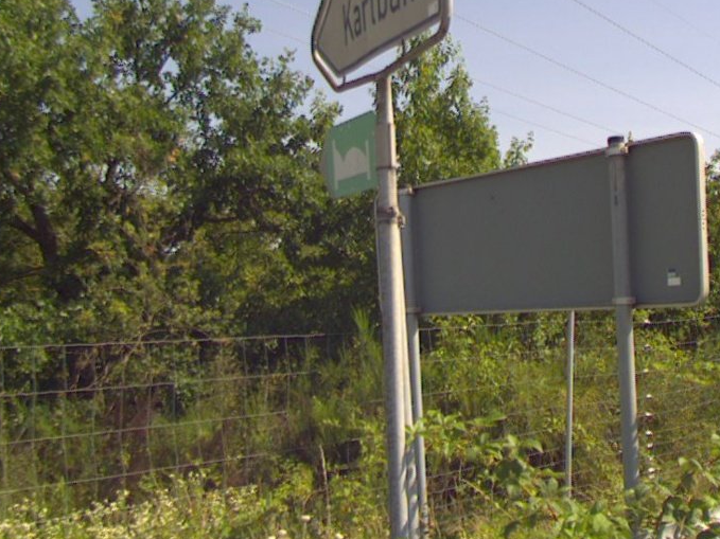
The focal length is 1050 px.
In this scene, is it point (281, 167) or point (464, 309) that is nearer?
point (464, 309)

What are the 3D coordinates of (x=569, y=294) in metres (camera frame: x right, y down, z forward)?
(1.08, 0.13, 5.37)

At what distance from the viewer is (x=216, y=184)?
13223 millimetres

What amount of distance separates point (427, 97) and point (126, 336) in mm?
5047

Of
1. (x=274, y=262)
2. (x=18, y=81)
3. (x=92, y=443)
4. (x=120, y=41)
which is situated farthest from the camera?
(x=274, y=262)

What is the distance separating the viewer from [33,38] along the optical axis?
12.3 m

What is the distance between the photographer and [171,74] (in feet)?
53.6

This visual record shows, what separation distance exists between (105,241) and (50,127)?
59.3 inches

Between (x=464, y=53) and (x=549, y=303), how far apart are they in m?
9.50

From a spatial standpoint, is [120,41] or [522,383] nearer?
[522,383]

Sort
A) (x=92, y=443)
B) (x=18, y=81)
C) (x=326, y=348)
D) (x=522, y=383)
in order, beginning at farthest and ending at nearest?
1. (x=326, y=348)
2. (x=18, y=81)
3. (x=92, y=443)
4. (x=522, y=383)

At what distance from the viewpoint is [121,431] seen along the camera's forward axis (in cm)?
1065

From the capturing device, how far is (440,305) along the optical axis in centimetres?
630

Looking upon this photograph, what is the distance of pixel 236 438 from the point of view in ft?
36.2

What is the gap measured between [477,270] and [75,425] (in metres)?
6.51

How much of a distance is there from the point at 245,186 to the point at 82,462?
397 centimetres

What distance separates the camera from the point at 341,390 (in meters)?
11.3

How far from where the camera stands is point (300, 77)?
13.6 meters

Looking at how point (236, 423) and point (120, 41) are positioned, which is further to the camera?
point (120, 41)

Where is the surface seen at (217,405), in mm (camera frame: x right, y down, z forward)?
(-1588, 1469, 11814)

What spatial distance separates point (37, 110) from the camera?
11.8 m

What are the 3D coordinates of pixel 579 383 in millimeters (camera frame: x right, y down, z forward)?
(2123, 1063, 10119)

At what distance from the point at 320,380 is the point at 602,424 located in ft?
11.0
